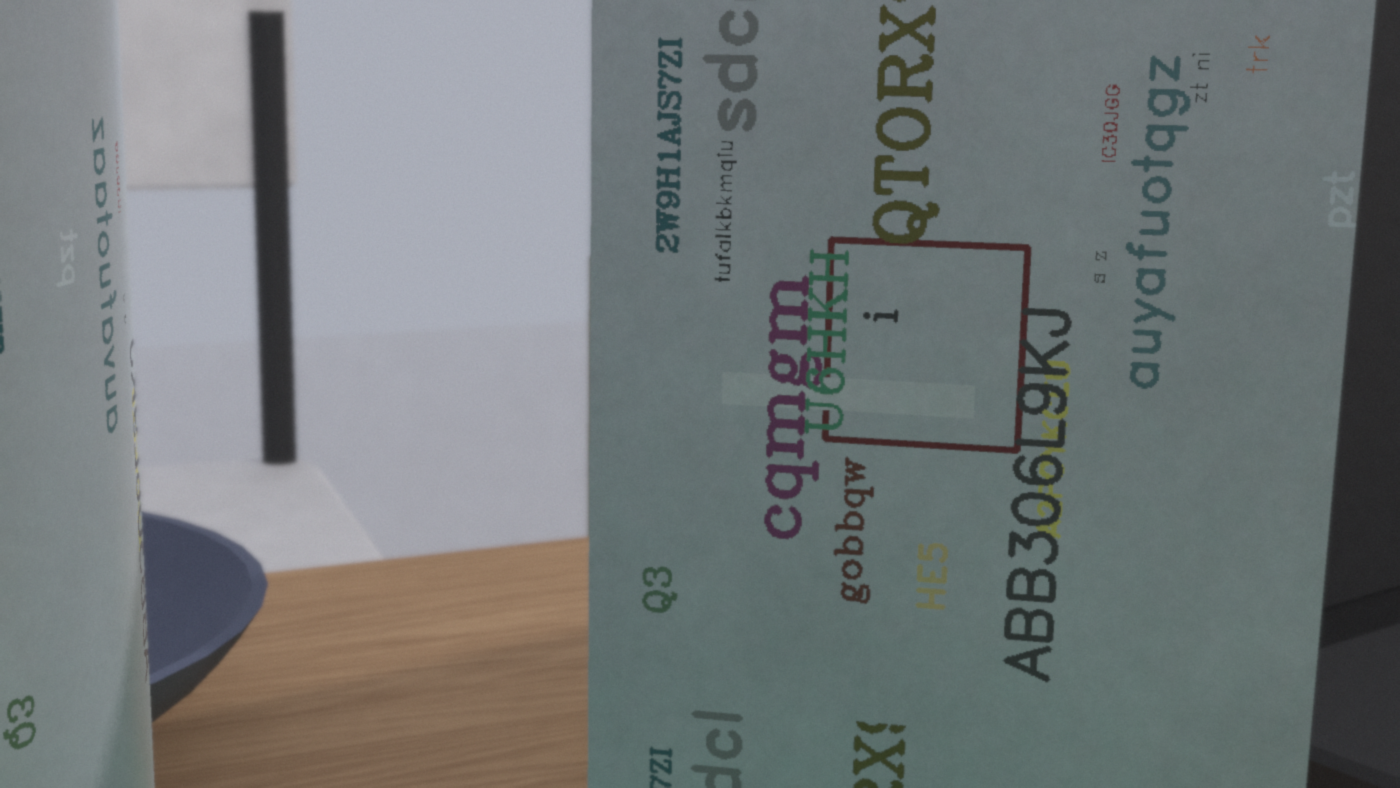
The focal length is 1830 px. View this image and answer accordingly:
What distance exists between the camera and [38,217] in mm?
165

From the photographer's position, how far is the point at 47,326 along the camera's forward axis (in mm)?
167

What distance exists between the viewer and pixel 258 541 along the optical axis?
1266 millimetres

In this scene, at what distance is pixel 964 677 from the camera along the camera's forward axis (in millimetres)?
246

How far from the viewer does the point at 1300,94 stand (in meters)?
0.223

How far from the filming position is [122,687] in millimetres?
185

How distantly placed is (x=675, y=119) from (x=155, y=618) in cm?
19.8

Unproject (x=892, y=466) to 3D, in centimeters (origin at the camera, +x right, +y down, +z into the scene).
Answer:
(2.5, 1.0, 24.2)

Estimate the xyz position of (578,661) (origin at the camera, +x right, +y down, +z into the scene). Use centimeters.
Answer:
(-2.7, 5.9, 40.6)

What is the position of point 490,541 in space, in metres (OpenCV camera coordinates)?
(-0.333, 0.234, 2.907)

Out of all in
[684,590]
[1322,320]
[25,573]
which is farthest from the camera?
[684,590]

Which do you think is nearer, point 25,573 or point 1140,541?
point 25,573

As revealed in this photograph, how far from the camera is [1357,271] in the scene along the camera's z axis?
39.3cm

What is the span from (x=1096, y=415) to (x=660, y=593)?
0.209 feet

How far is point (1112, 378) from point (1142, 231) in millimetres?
19

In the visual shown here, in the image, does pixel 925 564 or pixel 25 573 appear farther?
pixel 925 564

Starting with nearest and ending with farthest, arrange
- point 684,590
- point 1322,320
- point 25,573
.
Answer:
point 25,573
point 1322,320
point 684,590

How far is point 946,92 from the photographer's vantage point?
0.231 meters

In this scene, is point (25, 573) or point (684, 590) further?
point (684, 590)

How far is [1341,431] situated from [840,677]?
18.6cm

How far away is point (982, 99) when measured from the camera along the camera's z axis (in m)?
0.230

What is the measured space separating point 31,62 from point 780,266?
10.5 cm

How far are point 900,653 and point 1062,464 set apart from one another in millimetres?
34
